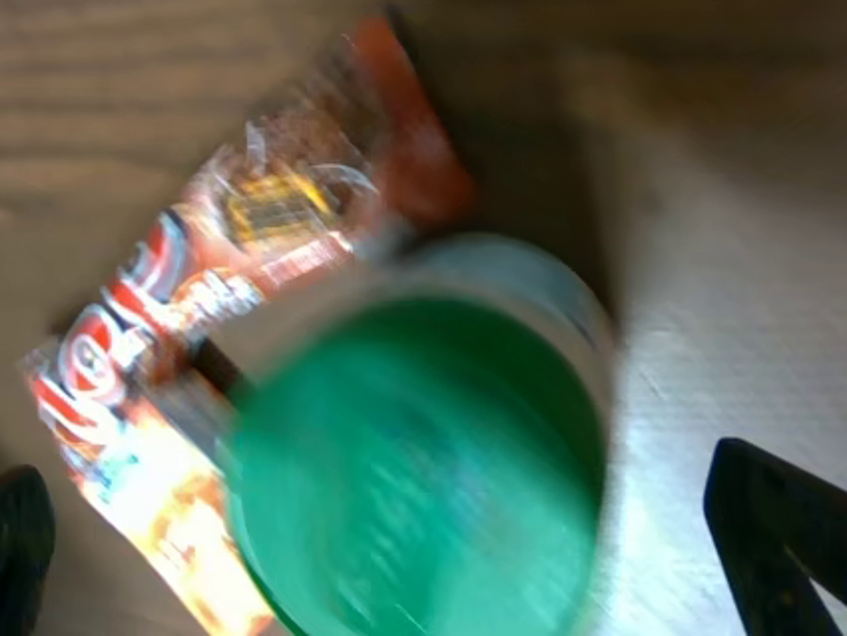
[request] Tell me the sideways offset of the green cap @ 417,465 relative to the end effector. Answer in a sentence.
[reply] The arm's lateral step to align the jaws with the green cap @ 417,465 is 0.8 cm right.
[request] How far in front of the tool tip does the green cap @ 417,465 sit along the approach axis, ignoring sideways offset? Answer in a sentence.
[reply] Looking down the gripper's axis, the fingertips are behind the green cap @ 417,465 by 0.5 cm.
[request] Estimate the vertical offset, in the gripper frame, from the end-effector axis to the green cap @ 417,465. Answer in a sentence.
[reply] Looking through the wrist camera, the vertical separation between the gripper's forward line and the green cap @ 417,465 is 0.4 cm up.
